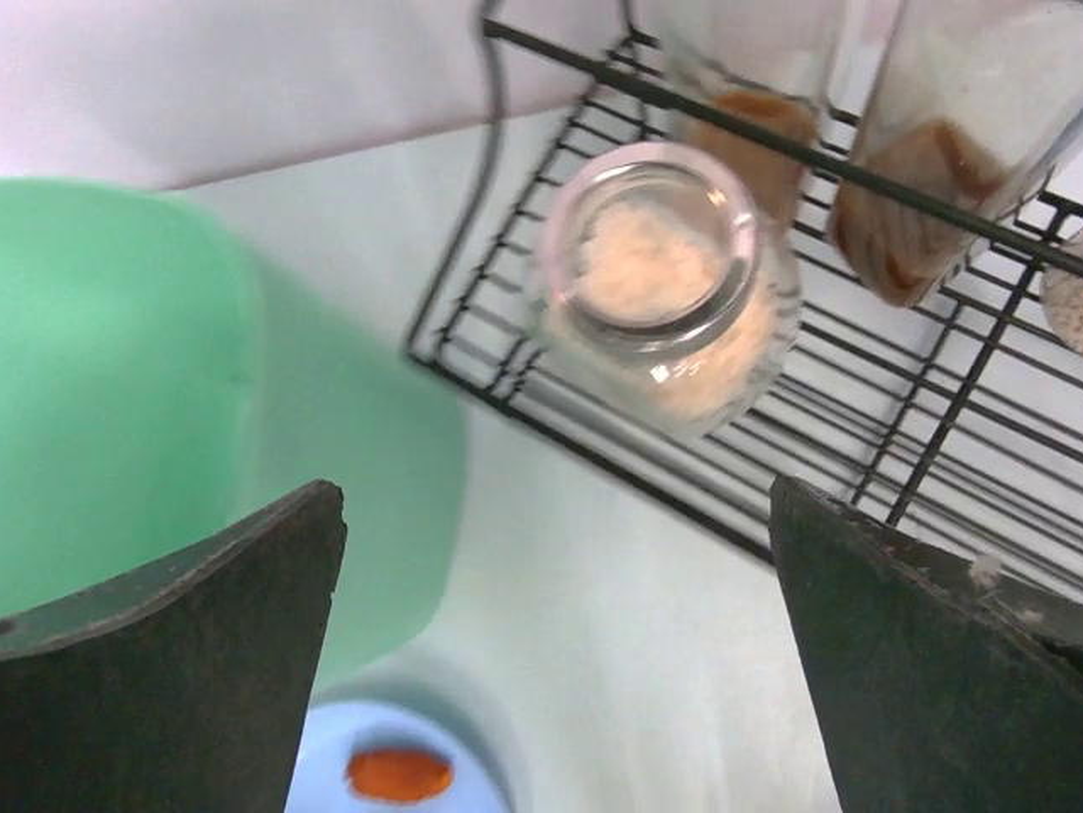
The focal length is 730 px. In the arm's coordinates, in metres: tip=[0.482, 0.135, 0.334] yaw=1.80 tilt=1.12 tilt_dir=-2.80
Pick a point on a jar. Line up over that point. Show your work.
Jar: pixel (664, 288)
Spot straight below the gripper: (671, 547)
Error right in the image ≈ 0.018 m
Error up in the image ≈ 0.068 m
Image right, in the arm's axes = (cos(yaw), sin(yaw)) = (cos(1.80), sin(1.80)) = (-0.227, 0.974)
Image up, in the arm's axes = (-sin(yaw), cos(yaw)) = (-0.974, -0.227)
Move = error right × image right + error up × image up = 0.018 × (-0.227, 0.974) + 0.068 × (-0.974, -0.227) = (-0.070, 0.002) m
Goal = tip + move = (0.482, 0.135) + (-0.070, 0.002) = (0.412, 0.137) m
Distance to move = √((-0.070)² + 0.002²) = 0.070 m
Lined up before the move (within 0.02 m)? 0.070 ≥ 0.02, so no
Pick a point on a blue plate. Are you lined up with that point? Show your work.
Blue plate: pixel (349, 727)
Spot straight below the gripper: (671, 547)
Error right in the image ≈ -0.206 m
Error up in the image ≈ -0.112 m
Image right, in the arm's axes = (cos(yaw), sin(yaw)) = (cos(1.80), sin(1.80)) = (-0.227, 0.974)
Image up, in the arm's axes = (-sin(yaw), cos(yaw)) = (-0.974, -0.227)
Move = error right × image right + error up × image up = -0.206 × (-0.227, 0.974) + (-0.112) × (-0.974, -0.227) = (0.156, -0.175) m
Goal = tip + move = (0.482, 0.135) + (0.156, -0.175) = (0.638, -0.040) m
Distance to move = √(0.156² + (-0.175)²) = 0.234 m
Lined up (within 0.02 m)? 0.234 ≥ 0.02, so no
